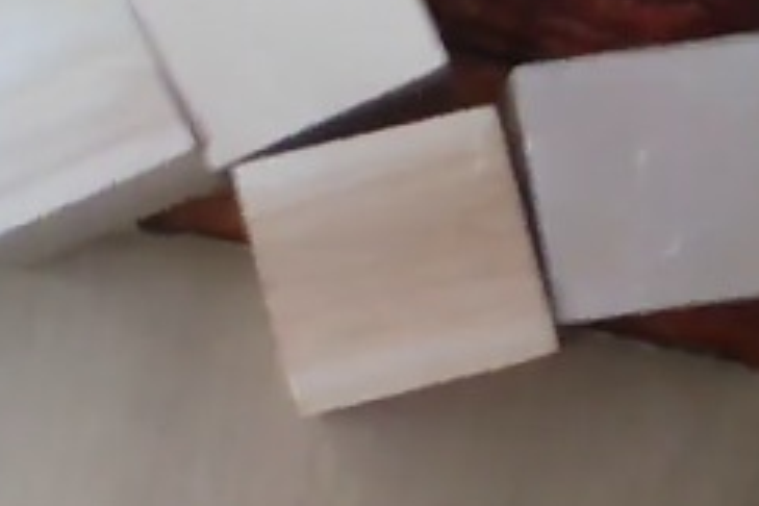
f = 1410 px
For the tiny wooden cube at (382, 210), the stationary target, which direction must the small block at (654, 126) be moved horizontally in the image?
left
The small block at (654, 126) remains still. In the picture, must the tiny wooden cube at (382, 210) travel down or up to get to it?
up
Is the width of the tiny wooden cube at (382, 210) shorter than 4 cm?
nope
